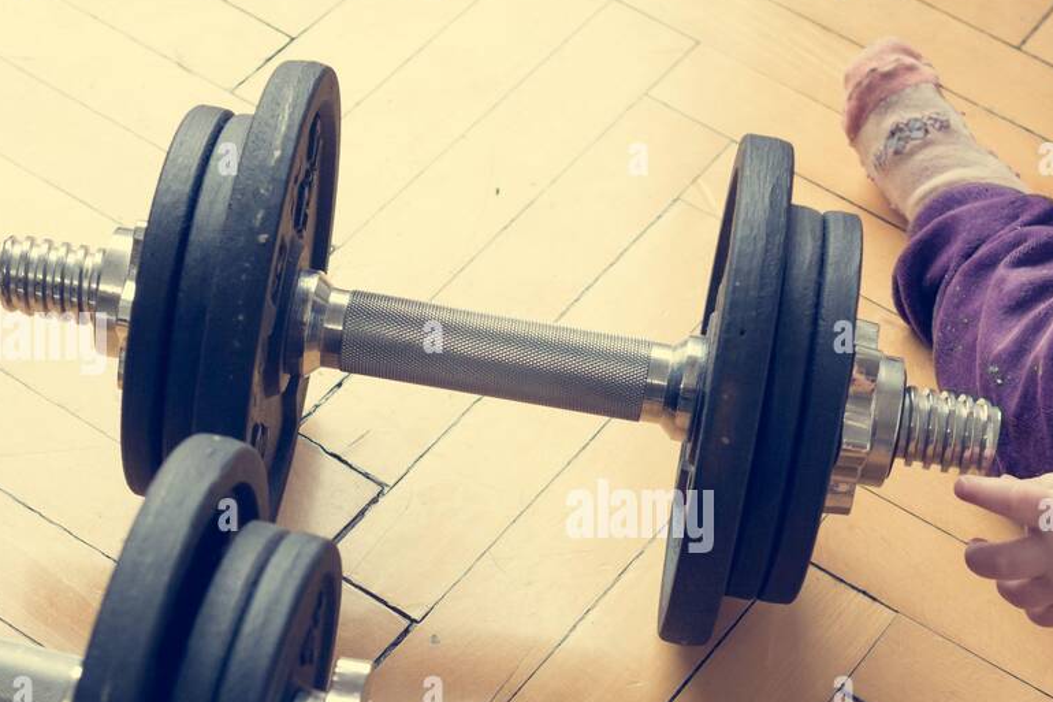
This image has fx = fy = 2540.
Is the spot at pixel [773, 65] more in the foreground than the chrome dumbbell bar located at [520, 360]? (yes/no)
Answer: No
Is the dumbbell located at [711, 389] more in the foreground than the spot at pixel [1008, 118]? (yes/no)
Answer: Yes
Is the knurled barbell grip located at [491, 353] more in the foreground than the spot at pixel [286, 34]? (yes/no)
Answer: Yes
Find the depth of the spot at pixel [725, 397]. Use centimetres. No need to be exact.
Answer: 86 centimetres, roughly.
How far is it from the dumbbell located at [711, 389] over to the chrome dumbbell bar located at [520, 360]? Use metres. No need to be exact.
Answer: Straight line: 0.11 metres.
